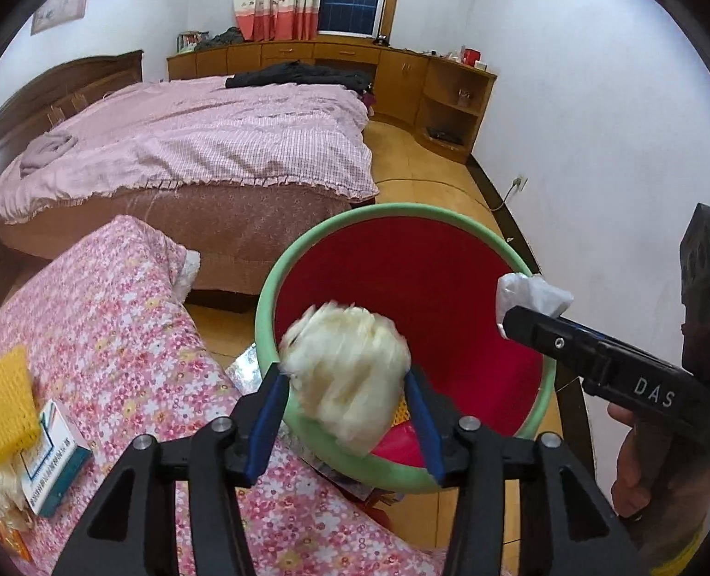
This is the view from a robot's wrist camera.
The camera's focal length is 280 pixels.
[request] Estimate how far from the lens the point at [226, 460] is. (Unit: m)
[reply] About 0.062 m.
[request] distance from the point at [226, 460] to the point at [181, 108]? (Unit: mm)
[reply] The distance is about 1314 mm.
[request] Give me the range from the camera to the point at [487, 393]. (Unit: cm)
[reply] Roughly 26.5 cm.
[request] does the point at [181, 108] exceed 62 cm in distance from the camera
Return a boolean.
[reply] True
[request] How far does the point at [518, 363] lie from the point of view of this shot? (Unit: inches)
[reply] Roughly 9.0 in from the viewpoint.
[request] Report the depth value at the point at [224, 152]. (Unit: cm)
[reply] Maybe 52.5 cm.
